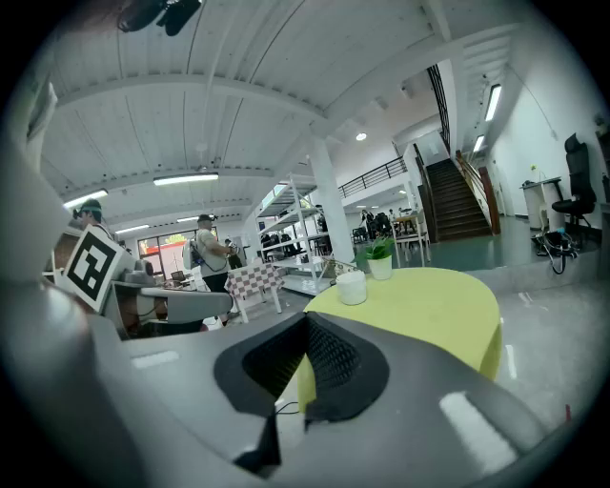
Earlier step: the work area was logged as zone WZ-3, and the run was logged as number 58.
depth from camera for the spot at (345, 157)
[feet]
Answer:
Roughly 21.6ft
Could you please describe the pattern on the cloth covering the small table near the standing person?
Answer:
It has a checkered pattern of light and darker squares.
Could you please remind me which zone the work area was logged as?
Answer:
Zone WZ-3
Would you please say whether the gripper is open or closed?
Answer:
It is open.
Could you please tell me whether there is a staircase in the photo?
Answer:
Yes, there is a staircase in the background.
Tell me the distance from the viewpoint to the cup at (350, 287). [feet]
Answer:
Roughly 1.4ft
